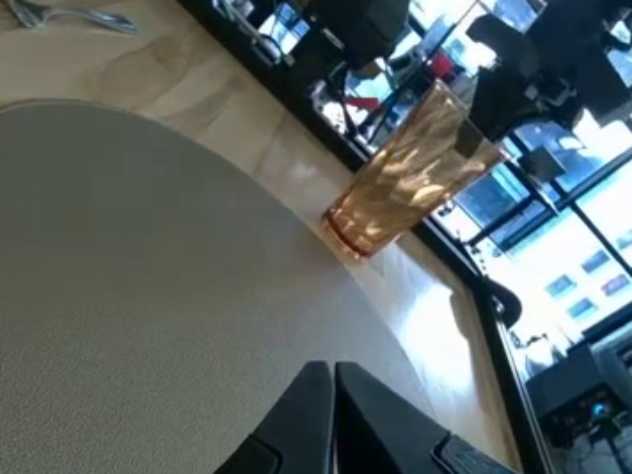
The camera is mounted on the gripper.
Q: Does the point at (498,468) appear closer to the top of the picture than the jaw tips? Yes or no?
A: No
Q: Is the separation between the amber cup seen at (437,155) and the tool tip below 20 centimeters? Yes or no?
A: No
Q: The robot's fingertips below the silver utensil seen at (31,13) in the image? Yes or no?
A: Yes
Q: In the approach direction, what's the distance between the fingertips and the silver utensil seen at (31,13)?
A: 34.1 centimeters
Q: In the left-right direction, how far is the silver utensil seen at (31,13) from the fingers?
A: 18.9 centimeters to the left
